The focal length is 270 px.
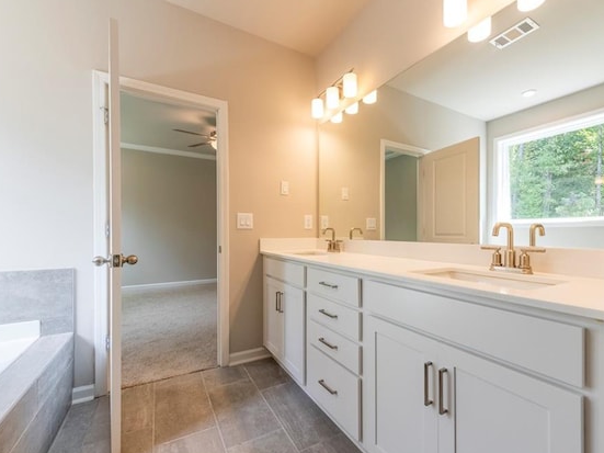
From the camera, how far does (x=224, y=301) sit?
212 centimetres

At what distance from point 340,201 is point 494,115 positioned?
126 cm

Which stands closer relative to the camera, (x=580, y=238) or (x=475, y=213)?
(x=580, y=238)

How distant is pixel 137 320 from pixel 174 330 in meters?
0.64

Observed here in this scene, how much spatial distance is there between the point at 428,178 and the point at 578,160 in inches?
27.0

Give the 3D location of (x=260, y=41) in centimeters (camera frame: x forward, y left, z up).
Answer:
(228, 33, 153)

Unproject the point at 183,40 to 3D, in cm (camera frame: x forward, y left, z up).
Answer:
(202, 84, 134)

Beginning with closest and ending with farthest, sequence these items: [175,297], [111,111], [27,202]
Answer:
[111,111] → [27,202] → [175,297]

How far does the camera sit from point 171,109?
3.39m

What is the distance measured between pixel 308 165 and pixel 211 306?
2.43 m

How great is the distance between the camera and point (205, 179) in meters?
5.49

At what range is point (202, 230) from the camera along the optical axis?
18.0 feet

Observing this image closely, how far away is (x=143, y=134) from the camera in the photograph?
434 centimetres

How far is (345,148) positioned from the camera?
226cm

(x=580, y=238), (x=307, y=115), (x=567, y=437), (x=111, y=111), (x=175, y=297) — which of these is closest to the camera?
(x=567, y=437)

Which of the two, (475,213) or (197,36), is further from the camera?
(197,36)

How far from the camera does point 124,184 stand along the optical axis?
4842mm

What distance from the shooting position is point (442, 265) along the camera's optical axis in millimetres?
1354

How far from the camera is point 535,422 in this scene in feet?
2.10

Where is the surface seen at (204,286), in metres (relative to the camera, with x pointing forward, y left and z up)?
(5.07, 1.73, -1.08)

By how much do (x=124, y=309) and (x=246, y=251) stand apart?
2404 millimetres

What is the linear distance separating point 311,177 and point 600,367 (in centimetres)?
214

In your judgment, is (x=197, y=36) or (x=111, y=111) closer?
(x=111, y=111)
